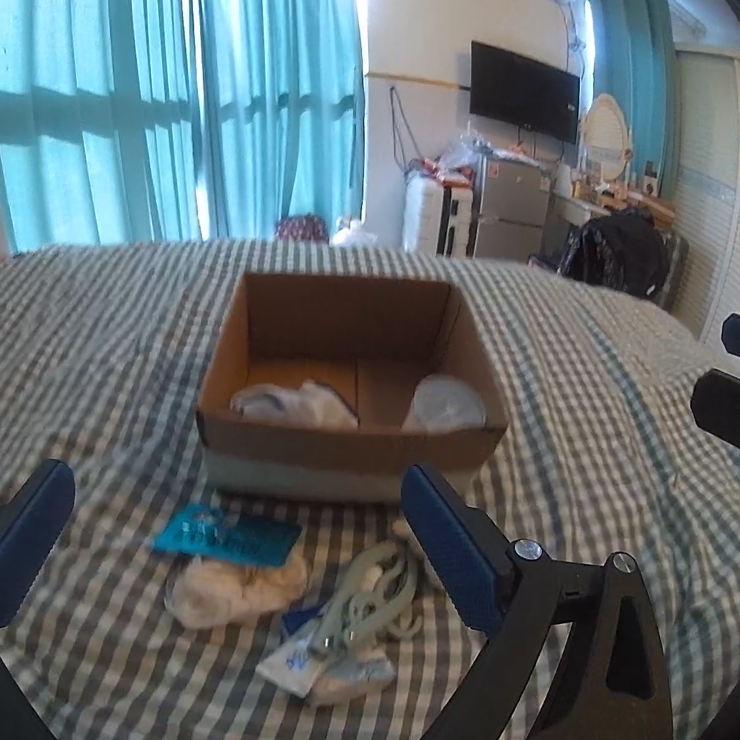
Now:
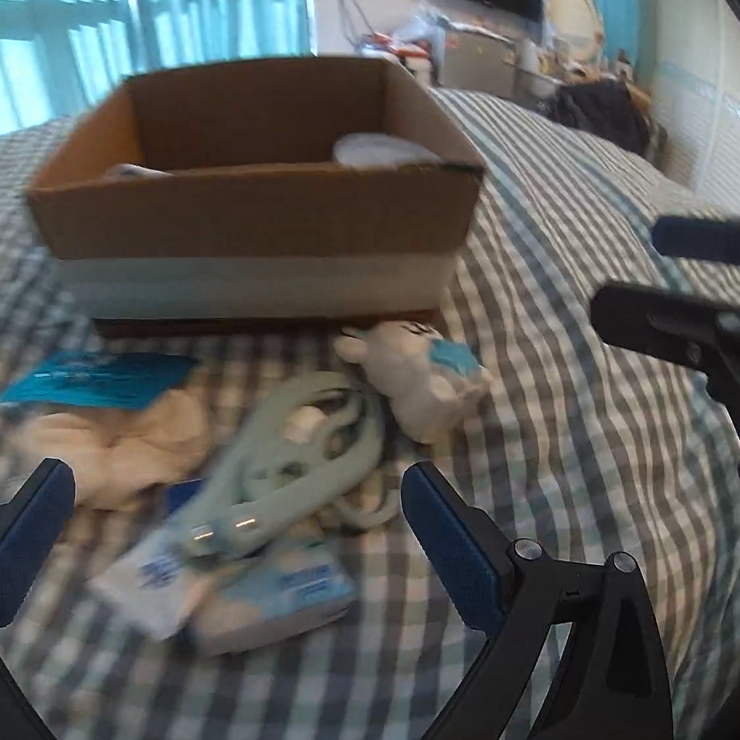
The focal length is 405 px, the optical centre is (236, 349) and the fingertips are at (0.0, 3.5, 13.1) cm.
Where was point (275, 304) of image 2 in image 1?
[354, 494]
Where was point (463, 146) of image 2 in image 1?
[499, 403]
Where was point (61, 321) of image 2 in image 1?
[187, 478]
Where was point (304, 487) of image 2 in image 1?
[375, 617]
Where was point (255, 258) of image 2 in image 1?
[353, 474]
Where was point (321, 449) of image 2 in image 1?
[382, 594]
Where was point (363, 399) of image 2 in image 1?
[406, 560]
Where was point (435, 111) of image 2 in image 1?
[483, 353]
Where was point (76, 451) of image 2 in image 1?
[229, 590]
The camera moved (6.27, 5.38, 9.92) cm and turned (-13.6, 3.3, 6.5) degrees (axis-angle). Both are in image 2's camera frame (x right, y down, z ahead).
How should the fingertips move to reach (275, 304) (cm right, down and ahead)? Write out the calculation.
Same point in image 1: (354, 494)
Lens distortion: too large to triangulate
Estimated depth ≈ 20.6 cm
Right of the camera = (x - centre x) * depth / focal length = (275 - 236) * 20.6 / 405 = 2.0 cm
Down from the camera = (y - centre y) * depth / focal length = (304 - 349) * 20.6 / 405 = -2.3 cm
Offset = (right, down, depth) - fingertips = (2.0, -2.3, 20.6) - (0.0, 3.5, 13.1) = (2.0, -5.8, 7.5) cm
Is that point where the fingertips would close? no
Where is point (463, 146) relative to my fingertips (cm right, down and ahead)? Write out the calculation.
Same point in image 1: (499, 403)
Lens distortion: too large to triangulate
Estimated depth ≈ 15.2 cm
Right of the camera ≈ 10.8 cm
Down from the camera ≈ -9.6 cm
Offset = (right, down, depth) - fingertips = (10.8, -9.6, 15.2) - (0.0, 3.5, 13.1) = (10.8, -13.1, 2.1) cm
Is that point where the fingertips would close? no
